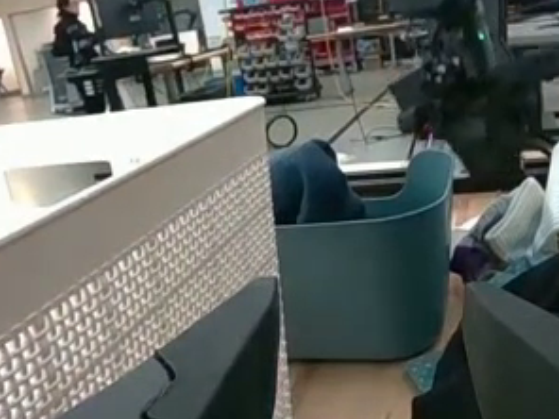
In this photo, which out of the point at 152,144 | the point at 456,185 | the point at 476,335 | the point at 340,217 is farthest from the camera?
the point at 456,185

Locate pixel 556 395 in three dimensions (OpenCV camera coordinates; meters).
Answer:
(0.033, 0.022, 0.071)

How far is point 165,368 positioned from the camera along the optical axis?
73mm

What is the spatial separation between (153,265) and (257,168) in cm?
9.8

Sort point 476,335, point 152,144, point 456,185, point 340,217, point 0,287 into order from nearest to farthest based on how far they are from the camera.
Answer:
point 476,335, point 0,287, point 152,144, point 340,217, point 456,185

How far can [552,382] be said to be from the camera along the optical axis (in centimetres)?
7.2

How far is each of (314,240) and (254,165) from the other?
0.429ft

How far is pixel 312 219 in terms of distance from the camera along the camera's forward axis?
47.3cm

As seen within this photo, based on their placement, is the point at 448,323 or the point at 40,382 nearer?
the point at 40,382

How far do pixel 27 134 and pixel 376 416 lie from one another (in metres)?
0.271

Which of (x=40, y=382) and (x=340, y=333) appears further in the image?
(x=340, y=333)

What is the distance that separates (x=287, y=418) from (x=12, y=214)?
0.210 metres

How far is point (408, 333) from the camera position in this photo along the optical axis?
420 millimetres

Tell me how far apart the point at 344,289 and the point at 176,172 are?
0.219 meters

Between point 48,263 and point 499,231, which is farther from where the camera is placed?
point 499,231

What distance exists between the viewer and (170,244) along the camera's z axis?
223 mm

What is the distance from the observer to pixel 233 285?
0.895 feet

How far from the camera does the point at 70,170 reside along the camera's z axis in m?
0.363

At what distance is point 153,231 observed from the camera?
0.212 metres

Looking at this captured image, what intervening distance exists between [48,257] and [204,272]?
0.286 feet

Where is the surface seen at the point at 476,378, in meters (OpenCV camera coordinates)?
(0.032, 0.028, 0.098)

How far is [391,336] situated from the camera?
42.1 centimetres

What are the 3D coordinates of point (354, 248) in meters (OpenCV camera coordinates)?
(0.050, 0.025, 0.403)
